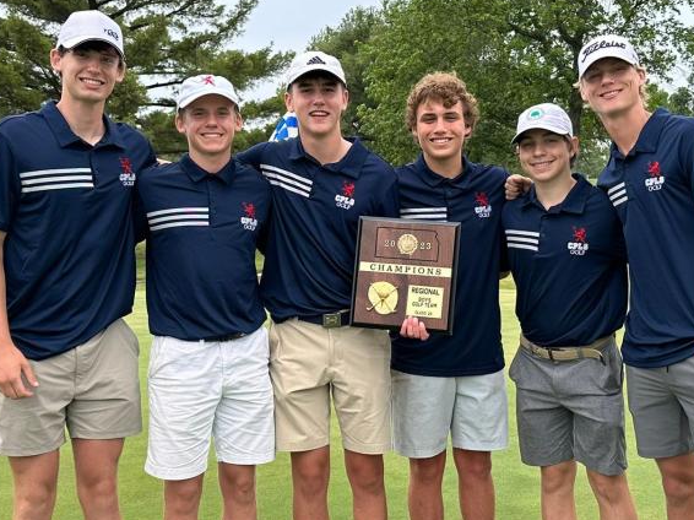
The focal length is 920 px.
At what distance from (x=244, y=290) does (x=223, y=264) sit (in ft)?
0.42

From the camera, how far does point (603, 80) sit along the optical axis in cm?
342

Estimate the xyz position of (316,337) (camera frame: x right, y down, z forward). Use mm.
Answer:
(-118, 309, 3624)

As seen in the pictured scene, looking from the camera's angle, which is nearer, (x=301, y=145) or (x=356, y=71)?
(x=301, y=145)

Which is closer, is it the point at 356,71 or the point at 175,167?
the point at 175,167

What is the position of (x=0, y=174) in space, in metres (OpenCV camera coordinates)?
(-1.19, -0.29, 3.20)

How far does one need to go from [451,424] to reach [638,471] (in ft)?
6.34

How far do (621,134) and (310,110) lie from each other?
120 cm

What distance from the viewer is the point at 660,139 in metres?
3.29

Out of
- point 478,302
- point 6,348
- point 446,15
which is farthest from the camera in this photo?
point 446,15

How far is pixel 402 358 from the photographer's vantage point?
3897 millimetres

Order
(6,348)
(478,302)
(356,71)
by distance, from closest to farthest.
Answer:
(6,348)
(478,302)
(356,71)

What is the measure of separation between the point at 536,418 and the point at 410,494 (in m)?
0.65

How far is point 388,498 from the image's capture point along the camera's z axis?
16.7ft

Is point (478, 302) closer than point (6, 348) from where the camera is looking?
No

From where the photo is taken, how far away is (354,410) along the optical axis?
3.66 m

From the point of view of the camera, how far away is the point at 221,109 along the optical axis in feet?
11.9

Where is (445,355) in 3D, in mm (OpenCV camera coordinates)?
(416, 401, 3840)

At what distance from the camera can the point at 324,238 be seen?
143 inches

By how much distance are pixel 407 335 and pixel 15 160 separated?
5.07 ft

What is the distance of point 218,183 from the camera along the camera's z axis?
3.57 metres

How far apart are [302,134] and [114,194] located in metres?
0.79

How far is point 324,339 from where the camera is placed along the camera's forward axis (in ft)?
11.9
